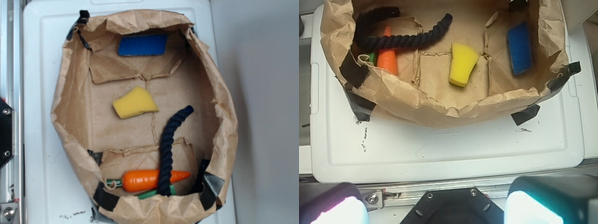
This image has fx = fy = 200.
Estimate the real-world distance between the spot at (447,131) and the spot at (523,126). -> 11.2 cm
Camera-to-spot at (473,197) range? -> 25.7 cm
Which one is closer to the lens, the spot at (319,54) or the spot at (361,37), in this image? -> the spot at (361,37)
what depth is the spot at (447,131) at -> 28.7 cm
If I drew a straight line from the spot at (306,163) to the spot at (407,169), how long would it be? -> 15.8 cm
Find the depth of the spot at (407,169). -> 27.5 cm
